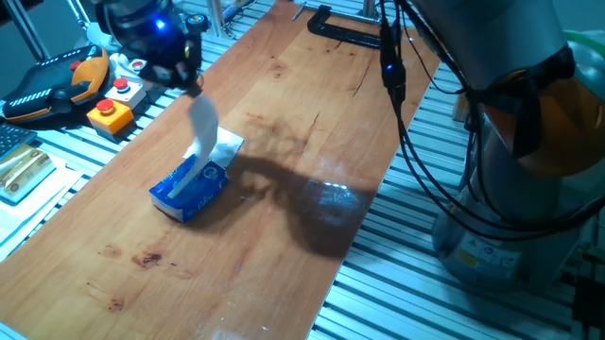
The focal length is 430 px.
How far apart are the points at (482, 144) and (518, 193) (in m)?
0.095
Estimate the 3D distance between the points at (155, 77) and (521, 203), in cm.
62.3
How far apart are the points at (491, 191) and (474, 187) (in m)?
0.029
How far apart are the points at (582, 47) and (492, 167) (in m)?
0.206
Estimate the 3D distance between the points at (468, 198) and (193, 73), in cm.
52.5
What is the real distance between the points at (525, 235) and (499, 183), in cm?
8.8
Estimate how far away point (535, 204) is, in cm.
64.7
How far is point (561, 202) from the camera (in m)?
0.651
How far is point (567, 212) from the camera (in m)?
0.669
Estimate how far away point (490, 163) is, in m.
0.678
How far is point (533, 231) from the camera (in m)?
0.656
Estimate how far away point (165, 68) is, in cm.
75.5
